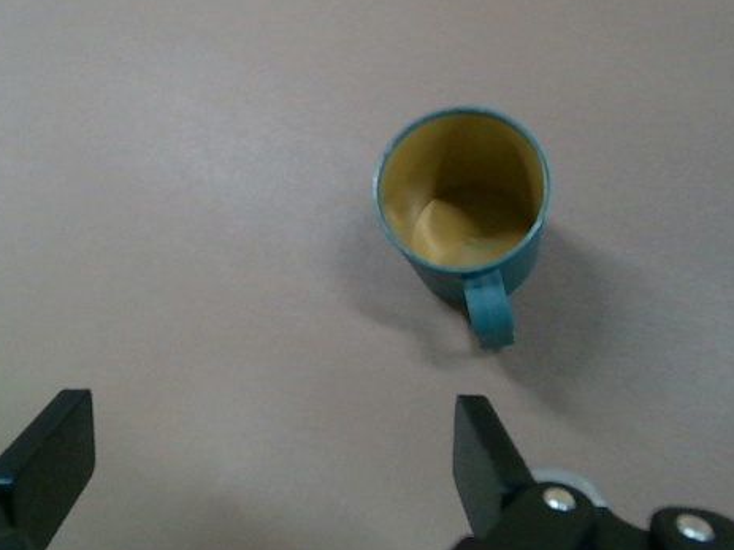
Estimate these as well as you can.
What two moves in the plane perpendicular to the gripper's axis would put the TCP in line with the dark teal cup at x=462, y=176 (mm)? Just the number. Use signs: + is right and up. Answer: [99, 55]
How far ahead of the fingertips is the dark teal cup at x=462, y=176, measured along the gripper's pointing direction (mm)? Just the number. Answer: 211
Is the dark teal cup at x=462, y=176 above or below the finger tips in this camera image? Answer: above
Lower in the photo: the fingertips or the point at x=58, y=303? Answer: the fingertips
